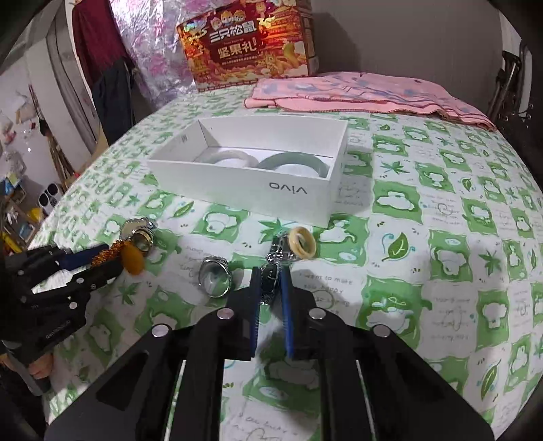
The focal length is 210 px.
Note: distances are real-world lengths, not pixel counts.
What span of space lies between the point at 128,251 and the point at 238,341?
13.5 cm

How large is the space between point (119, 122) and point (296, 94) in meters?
0.982

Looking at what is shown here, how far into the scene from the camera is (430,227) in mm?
130

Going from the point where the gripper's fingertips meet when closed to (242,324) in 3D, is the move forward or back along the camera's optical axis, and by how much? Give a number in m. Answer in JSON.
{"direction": "back", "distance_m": 0.054}

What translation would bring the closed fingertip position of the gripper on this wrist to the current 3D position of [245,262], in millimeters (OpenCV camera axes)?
(-18, -9, 14)

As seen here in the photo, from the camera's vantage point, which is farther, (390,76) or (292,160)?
(390,76)

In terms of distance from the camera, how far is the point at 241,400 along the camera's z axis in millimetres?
83

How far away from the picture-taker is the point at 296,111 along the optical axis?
294 millimetres

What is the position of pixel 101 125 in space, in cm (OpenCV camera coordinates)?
(-101.9, -58.7, 85.6)

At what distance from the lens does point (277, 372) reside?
9.2cm

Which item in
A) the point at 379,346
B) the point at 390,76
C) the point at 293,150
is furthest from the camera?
the point at 390,76

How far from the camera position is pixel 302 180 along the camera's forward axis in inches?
4.97

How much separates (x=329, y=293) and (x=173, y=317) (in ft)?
0.343

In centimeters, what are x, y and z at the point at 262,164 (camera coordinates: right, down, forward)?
(-0.7, -5.7, 20.1)

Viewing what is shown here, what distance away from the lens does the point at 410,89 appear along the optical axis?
348 millimetres

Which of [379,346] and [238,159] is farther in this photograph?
[238,159]

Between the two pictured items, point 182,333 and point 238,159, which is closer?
point 182,333

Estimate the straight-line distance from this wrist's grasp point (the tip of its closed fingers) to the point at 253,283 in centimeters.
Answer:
2.8

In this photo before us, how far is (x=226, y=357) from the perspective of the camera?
0.065 metres

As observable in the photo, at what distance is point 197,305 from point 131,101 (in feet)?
3.414

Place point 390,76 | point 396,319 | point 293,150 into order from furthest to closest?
point 390,76 → point 293,150 → point 396,319

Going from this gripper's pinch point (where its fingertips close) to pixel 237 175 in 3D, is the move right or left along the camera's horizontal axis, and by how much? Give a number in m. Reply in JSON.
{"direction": "left", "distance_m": 0.024}

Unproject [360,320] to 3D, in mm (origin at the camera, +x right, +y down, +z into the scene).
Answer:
(52, 56, 102)

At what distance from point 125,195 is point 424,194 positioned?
1.143 ft

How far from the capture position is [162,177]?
198mm

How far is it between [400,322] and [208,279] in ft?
0.425

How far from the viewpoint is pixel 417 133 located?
0.218 metres
